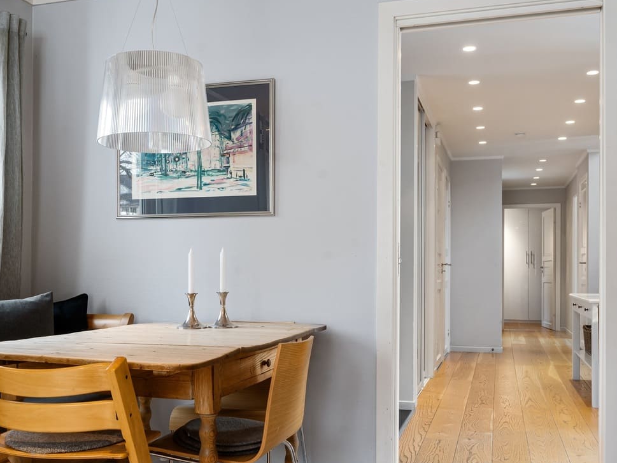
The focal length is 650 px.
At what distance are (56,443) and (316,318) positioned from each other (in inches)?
58.4

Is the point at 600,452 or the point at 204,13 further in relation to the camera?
the point at 204,13

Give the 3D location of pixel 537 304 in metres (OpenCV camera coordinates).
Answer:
(4.06, 1.29, 11.47)

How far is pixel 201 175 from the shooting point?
3.10 metres

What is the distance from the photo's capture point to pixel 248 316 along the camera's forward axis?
3003 mm

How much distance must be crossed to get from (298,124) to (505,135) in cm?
430

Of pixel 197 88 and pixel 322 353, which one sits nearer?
pixel 197 88

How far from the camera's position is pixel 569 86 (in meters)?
4.94

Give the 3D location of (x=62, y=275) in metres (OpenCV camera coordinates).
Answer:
(-1.27, 0.23, 3.31)

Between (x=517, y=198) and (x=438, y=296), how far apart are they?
493 cm

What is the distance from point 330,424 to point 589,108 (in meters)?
4.06

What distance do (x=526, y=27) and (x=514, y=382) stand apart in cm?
320

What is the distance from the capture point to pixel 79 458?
1.53 metres

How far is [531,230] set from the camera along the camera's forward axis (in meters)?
11.6

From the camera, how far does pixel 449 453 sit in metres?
3.50

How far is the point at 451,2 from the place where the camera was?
2.78 meters

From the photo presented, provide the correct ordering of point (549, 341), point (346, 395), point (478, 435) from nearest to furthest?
point (346, 395) → point (478, 435) → point (549, 341)

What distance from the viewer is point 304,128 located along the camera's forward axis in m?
2.98

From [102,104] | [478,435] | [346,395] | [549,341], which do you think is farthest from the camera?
[549,341]

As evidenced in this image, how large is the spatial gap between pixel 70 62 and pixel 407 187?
2387mm

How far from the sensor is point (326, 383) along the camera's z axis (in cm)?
286

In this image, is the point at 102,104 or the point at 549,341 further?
the point at 549,341

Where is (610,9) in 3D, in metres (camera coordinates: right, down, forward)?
(1.19, -0.87, 2.61)
